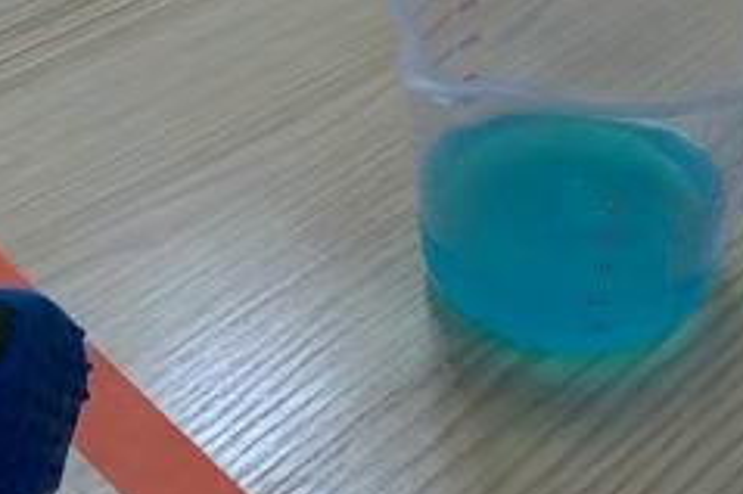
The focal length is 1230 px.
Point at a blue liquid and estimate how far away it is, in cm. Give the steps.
Pixel: (570, 231)
Edge pixels: (424, 234), (716, 234)
Apparent span = 716 − 424 = 292 px
True span ≈ 6.9 cm
Depth = focal length × true span / apparent span = 1230 × 6.9 / 292 = 29.1 cm
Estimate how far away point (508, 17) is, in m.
0.31
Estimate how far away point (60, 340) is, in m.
0.11
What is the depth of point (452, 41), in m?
0.30
